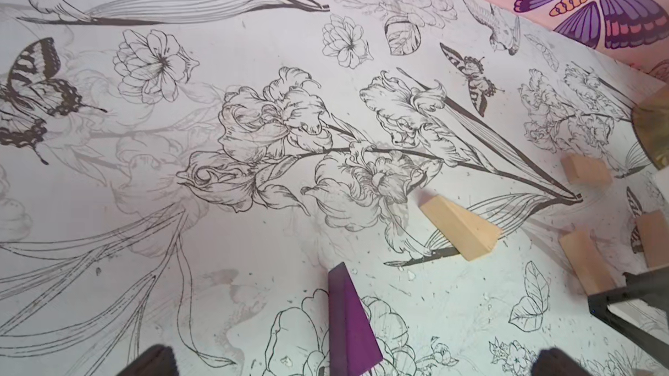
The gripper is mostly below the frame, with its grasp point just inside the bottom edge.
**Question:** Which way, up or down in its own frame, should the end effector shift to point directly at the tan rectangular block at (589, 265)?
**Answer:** down

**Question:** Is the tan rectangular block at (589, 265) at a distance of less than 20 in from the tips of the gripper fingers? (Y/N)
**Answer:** Y

